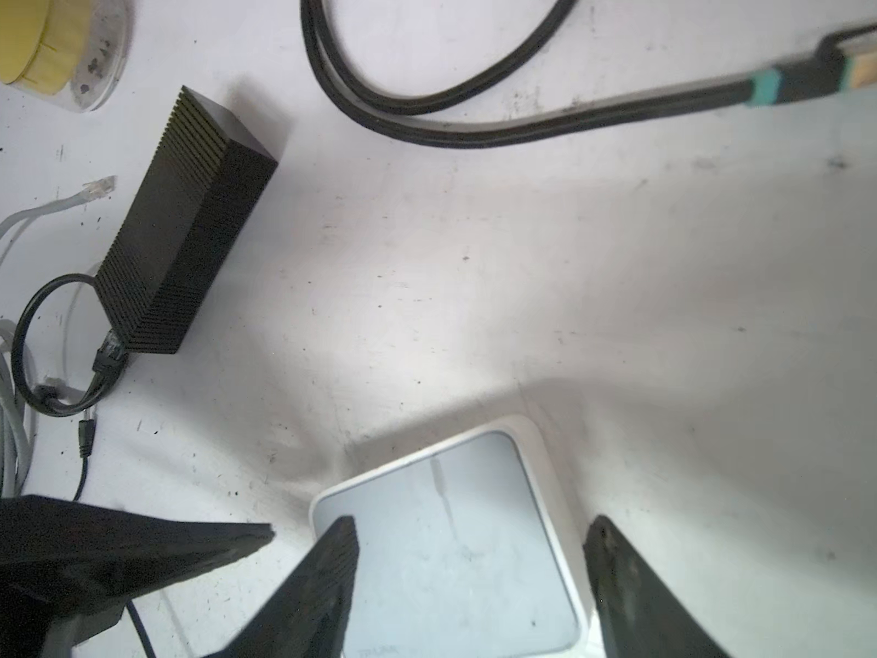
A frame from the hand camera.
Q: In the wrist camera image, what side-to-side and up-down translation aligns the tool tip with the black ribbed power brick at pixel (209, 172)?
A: 141 mm left, 66 mm up.
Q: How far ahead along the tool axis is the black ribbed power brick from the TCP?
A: 152 mm.
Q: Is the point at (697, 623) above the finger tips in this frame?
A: No.
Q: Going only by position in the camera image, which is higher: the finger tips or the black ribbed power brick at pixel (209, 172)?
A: The black ribbed power brick at pixel (209, 172).
